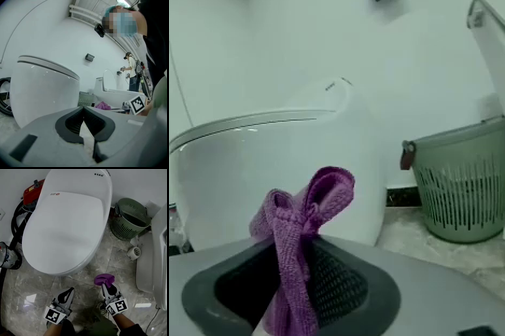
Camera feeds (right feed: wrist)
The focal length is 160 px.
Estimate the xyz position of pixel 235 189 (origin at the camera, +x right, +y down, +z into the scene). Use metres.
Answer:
(-0.151, 0.036, 0.212)

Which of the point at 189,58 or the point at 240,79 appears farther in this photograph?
the point at 240,79

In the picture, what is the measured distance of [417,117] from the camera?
71.0 cm

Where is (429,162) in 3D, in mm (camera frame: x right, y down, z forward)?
(262, -10, 456)

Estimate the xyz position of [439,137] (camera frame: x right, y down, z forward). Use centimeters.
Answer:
(26.7, -7.3, 40.2)

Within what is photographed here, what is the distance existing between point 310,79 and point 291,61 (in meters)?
0.249

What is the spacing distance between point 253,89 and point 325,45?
0.671 metres

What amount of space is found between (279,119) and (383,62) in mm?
717

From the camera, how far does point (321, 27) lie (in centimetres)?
81.5

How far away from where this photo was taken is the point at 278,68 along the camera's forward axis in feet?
3.594

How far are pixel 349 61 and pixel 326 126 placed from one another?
697 mm

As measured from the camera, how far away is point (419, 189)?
1.806 ft

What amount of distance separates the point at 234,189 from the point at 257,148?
0.238ft

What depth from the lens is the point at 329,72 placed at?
89.0cm

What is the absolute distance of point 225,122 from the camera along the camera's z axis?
197 mm

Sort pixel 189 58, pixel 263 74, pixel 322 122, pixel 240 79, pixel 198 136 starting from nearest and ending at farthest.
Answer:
pixel 198 136 < pixel 322 122 < pixel 189 58 < pixel 240 79 < pixel 263 74

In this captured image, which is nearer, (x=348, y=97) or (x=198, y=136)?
(x=198, y=136)

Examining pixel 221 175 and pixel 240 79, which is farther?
pixel 240 79

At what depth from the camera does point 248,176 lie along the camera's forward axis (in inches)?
8.67

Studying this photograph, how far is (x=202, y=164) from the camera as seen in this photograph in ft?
0.621

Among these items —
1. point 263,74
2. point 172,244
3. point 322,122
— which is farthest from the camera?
point 263,74

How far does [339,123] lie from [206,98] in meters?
1.018

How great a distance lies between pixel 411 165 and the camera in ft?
1.678
